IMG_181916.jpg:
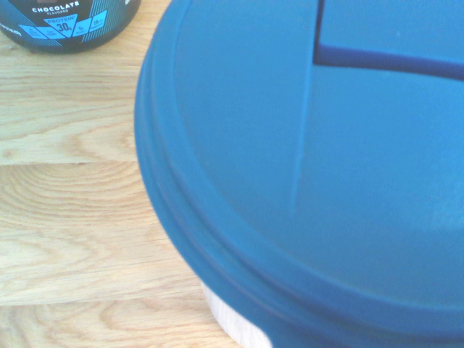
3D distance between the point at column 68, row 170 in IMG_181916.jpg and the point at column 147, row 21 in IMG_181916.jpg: 150 mm
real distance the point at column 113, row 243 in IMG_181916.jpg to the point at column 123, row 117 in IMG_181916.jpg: 101 mm
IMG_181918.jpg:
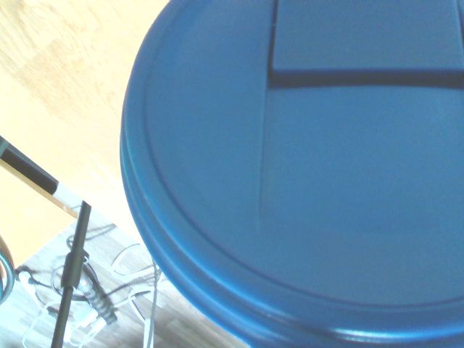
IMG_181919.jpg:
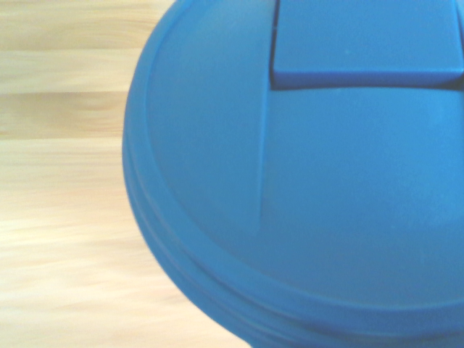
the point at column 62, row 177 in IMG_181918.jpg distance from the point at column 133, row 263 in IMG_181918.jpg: 1110 mm
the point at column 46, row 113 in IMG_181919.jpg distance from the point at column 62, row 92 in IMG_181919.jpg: 27 mm
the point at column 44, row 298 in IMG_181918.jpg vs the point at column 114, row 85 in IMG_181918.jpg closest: the point at column 114, row 85 in IMG_181918.jpg
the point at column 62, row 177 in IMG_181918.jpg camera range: 420 mm
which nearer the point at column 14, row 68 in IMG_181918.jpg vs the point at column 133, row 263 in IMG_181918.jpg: the point at column 14, row 68 in IMG_181918.jpg
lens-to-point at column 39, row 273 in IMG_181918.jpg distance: 1500 mm
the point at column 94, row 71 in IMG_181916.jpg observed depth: 360 mm
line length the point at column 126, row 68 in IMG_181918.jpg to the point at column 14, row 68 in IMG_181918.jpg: 87 mm
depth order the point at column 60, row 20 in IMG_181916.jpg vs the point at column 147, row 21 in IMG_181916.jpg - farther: the point at column 147, row 21 in IMG_181916.jpg
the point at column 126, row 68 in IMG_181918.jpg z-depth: 369 mm
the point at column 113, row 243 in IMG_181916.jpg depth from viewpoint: 298 mm
